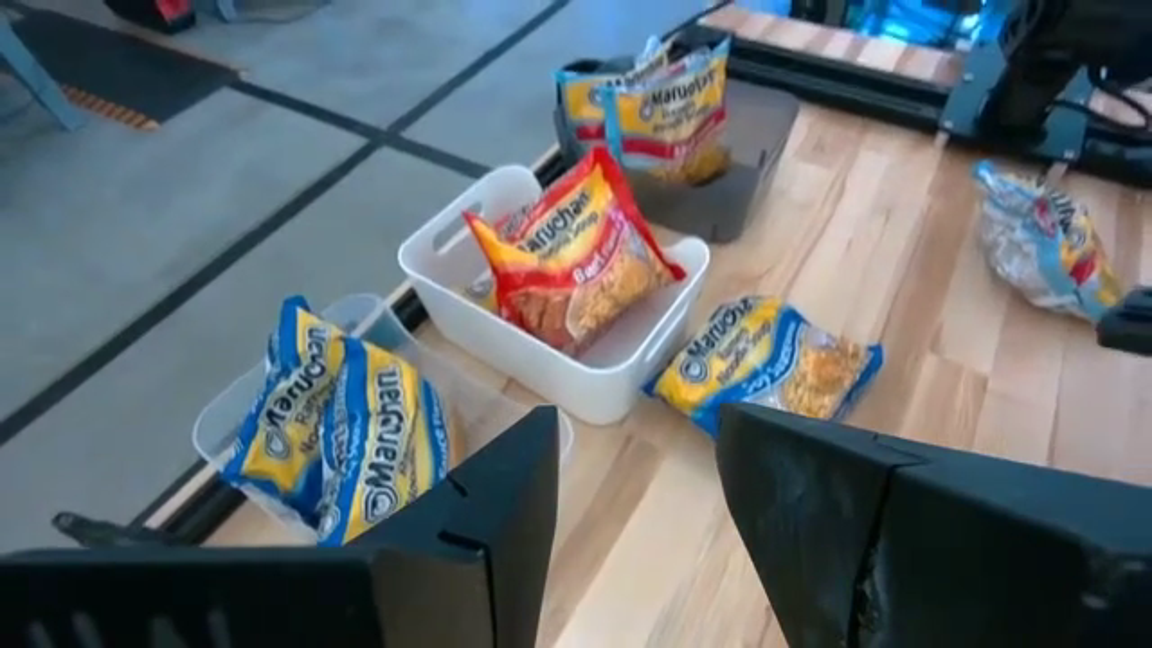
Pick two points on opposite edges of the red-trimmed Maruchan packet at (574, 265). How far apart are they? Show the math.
Real size ≈ 10.3 cm
Endpoints: (537, 204), (610, 323)
Apparent size = √((610 − 537)² + (323 − 204)²) = 140 px
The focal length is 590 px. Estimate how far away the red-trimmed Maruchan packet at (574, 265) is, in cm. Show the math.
Depth = focal length × real size ÷ apparent size = 590 × 10.3 ÷ 140 = 43.4 cm
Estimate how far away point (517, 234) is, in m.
0.42
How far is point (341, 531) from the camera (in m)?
0.27
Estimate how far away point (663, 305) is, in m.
0.47
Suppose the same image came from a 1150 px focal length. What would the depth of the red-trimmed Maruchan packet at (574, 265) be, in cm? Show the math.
Depth = focal length × real size ÷ apparent size = 1150 × 10.3 ÷ 140 = 84.6 cm
